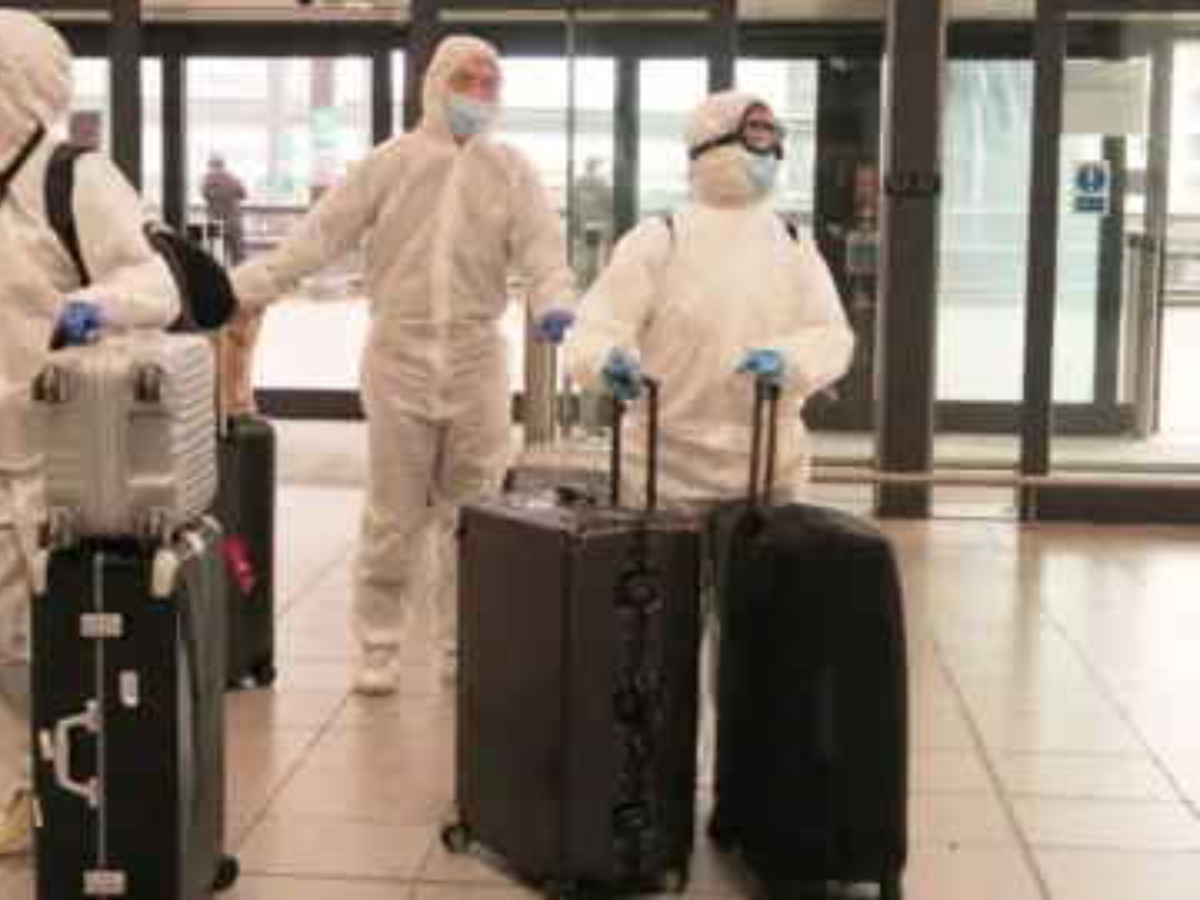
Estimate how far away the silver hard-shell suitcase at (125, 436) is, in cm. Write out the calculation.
Opposite edges: (125, 332), (125, 538)
Physical size ~ 32.7 cm
Size in the image = 538 - 332 = 206 px
Focal length ~ 2050 px
Distance = focal length * physical size / size in the image = 2050 * 32.7 / 206 = 325.4 cm
